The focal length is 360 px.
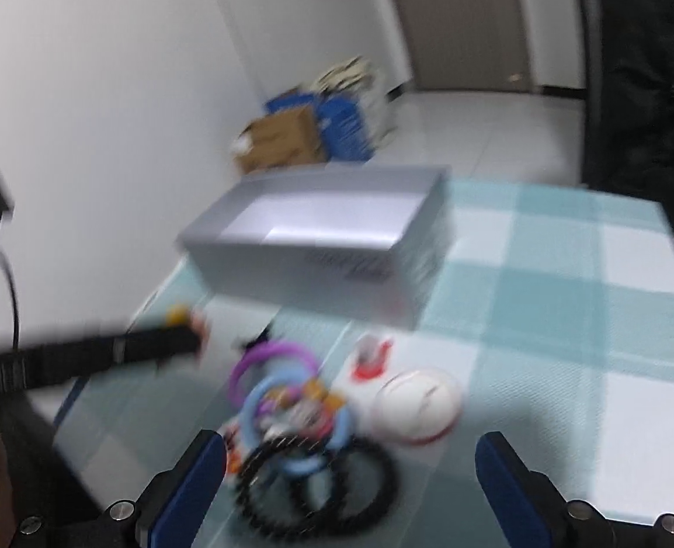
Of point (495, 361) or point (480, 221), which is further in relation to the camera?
point (480, 221)

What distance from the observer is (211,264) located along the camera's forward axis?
256 mm

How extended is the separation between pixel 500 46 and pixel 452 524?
2.521m

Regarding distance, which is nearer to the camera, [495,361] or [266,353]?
[495,361]

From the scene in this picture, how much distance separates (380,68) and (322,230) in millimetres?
2192

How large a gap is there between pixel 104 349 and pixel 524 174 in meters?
1.319

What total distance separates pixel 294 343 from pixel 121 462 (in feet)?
0.482

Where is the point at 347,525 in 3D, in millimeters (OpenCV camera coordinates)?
(4, 104, 124)

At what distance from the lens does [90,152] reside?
0.785 metres

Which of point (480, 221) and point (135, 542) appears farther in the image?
point (480, 221)

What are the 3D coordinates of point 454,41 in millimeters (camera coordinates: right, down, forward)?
(734, -1580, 1938)

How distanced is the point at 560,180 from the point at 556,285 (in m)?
1.111

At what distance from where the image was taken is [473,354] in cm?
18.0

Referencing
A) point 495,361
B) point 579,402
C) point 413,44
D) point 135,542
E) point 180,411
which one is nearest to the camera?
point 135,542

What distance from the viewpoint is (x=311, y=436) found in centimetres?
14.6

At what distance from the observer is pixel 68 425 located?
22.6 cm

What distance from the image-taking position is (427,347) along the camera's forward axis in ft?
0.633

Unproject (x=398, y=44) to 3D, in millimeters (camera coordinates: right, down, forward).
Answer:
(389, -1618, 2107)

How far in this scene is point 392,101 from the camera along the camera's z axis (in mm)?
2230

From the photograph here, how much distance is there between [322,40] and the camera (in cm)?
154.3

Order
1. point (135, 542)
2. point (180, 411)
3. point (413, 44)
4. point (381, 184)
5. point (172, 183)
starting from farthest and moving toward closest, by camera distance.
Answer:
point (413, 44) → point (172, 183) → point (381, 184) → point (180, 411) → point (135, 542)

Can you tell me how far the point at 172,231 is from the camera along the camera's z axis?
3.480 ft

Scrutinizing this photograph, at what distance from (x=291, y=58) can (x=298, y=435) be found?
5.350 feet
